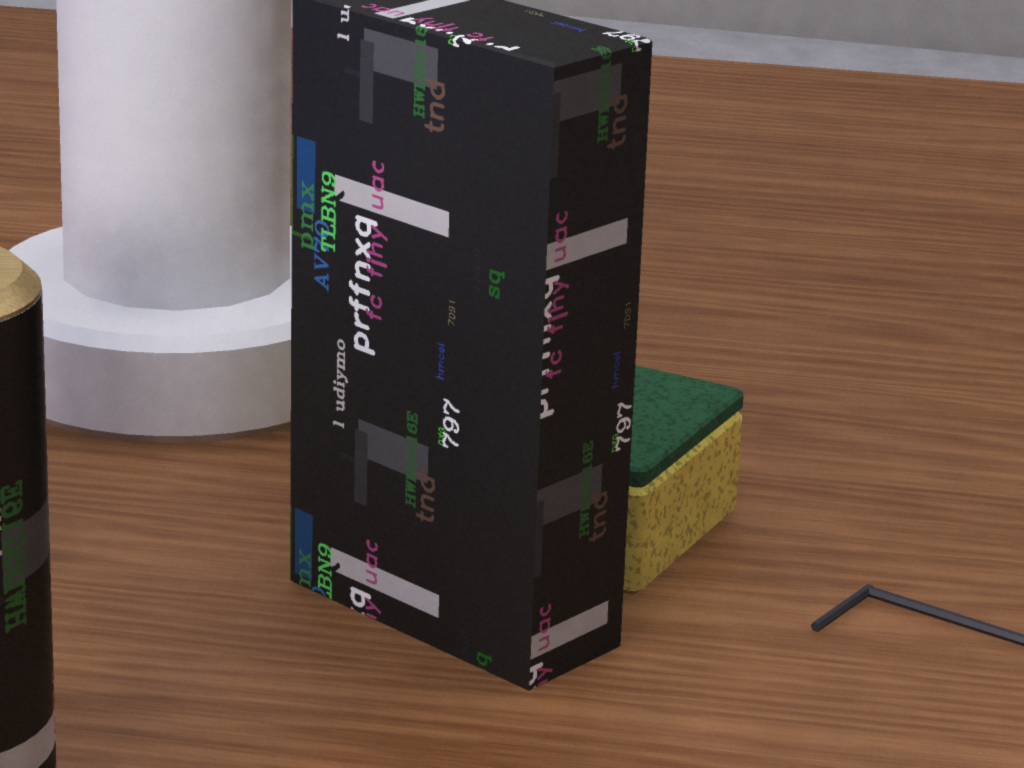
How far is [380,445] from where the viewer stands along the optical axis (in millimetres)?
749

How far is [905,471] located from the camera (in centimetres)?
87.4

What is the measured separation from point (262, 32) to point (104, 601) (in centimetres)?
19.1

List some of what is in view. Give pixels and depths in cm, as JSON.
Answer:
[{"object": "box", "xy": [466, 322], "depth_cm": 71.5}]

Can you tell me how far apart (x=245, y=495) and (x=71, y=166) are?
0.122 metres

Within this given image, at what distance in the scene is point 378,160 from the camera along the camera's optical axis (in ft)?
2.367

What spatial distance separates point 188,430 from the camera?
870 mm

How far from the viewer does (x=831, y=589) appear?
2.612 feet

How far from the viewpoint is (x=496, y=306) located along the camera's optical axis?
27.79 inches

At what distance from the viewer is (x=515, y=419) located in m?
0.712

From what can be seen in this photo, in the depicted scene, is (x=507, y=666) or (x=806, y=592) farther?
(x=806, y=592)

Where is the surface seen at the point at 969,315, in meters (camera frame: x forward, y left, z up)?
(1.003, -0.160, 0.024)

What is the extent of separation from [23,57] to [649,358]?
1.408 feet

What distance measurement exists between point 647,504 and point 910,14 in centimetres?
308.9

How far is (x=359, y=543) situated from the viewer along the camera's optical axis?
0.765 metres

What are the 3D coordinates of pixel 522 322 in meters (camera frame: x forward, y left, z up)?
(0.701, -0.003, 0.015)

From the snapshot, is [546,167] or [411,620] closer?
[546,167]

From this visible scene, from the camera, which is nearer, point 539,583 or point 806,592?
point 539,583
